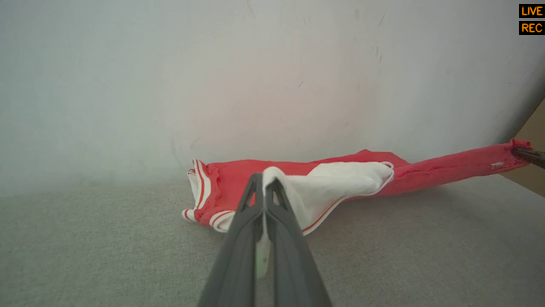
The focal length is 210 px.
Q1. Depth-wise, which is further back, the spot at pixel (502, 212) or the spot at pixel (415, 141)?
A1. The spot at pixel (415, 141).

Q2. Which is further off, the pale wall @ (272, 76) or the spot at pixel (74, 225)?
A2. The pale wall @ (272, 76).

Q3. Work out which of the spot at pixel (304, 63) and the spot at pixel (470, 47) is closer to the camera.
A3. The spot at pixel (304, 63).

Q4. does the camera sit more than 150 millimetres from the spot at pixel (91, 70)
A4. Yes.

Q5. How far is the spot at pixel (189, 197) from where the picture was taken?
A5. ~264 millimetres.

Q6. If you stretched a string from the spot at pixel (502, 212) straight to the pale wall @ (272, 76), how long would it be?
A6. ~434 millimetres.

